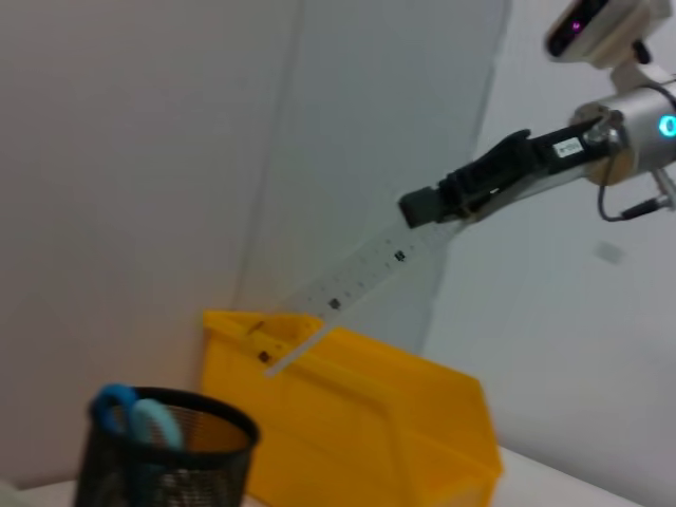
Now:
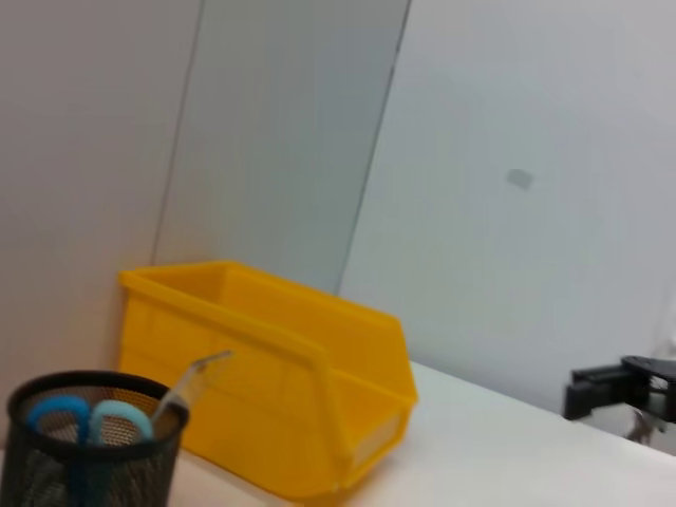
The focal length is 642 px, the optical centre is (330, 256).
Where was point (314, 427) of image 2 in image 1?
[385, 477]
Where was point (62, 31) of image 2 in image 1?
[170, 79]
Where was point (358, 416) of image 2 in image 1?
[433, 483]
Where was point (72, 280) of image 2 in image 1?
[157, 315]
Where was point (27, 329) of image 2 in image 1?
[112, 357]
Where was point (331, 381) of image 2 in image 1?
[405, 428]
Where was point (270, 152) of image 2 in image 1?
[353, 213]
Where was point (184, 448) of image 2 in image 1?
[251, 497]
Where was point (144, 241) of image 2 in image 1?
[227, 285]
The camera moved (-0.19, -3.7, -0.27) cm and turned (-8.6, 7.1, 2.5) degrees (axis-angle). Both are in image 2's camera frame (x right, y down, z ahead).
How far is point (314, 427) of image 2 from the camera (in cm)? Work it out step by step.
In image 1: (385, 477)
Lens distortion: small
With the camera's turn undone = (385, 477) rotated by (8.6, -7.1, -2.5) degrees = (312, 372)
Disparity in y = 372 - 427 = -55 px
Pixels from centre = 372 - 256 = 116 px
Depth = (focal length * move down - pixels from centre * move ahead) / disparity = (642 * (-3.7) - 116 * (-0.27)) / (-55) = (-2375.4 - (-31.32)) / (-55) = -2344.08 / (-55) = 42.6 cm
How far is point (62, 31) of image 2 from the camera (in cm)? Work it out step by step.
In image 1: (170, 79)
Lens distortion: small
With the camera's turn undone = (170, 79) rotated by (8.6, -7.1, -2.5) degrees = (60, -30)
Disparity in y = -30 - 31 = -61 px
Pixels from centre = -30 - 256 = -286 px
Depth = (focal length * move down - pixels from centre * move ahead) / disparity = (642 * (-3.7) - (-286) * (-0.27)) / (-61) = (-2375.4 - 77.22) / (-61) = -2452.62 / (-61) = 40.2 cm
